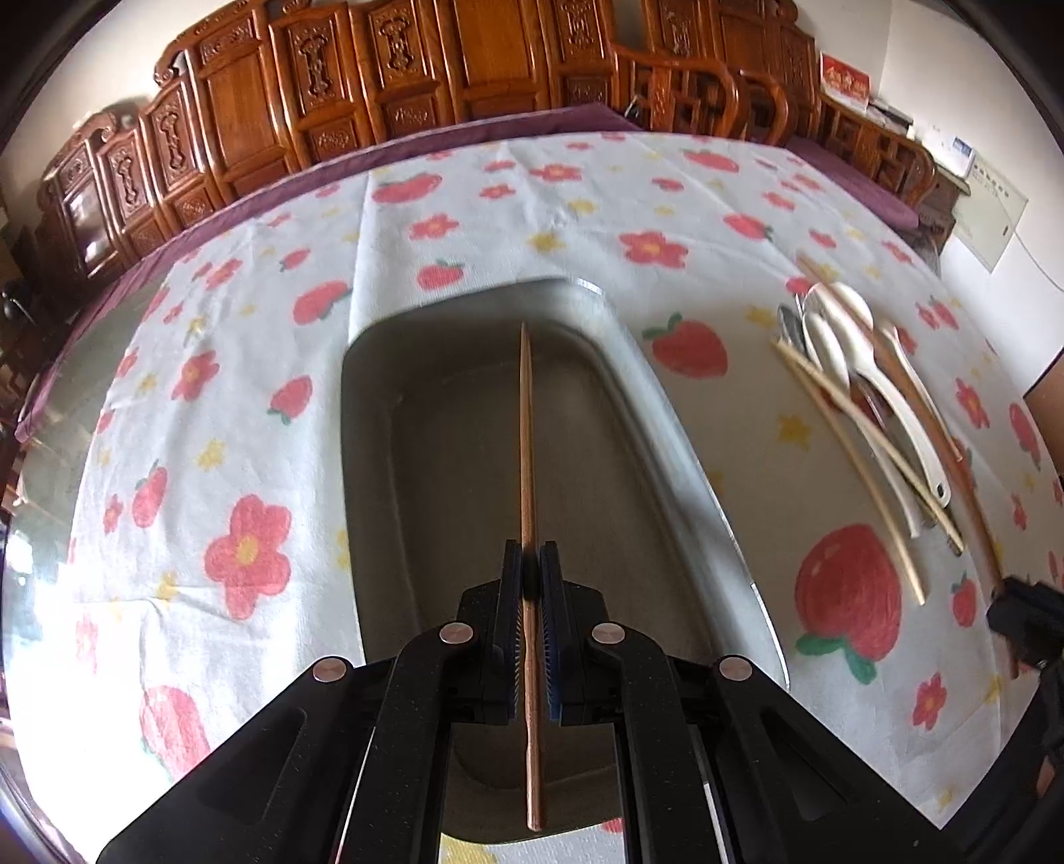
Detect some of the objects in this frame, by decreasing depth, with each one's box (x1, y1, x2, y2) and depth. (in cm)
- metal spoon: [777, 304, 809, 357], 21.4 cm
- gray metal tray: [341, 279, 786, 843], 21.3 cm
- white spoon: [803, 311, 922, 538], 20.8 cm
- metal spoon: [803, 310, 850, 392], 20.7 cm

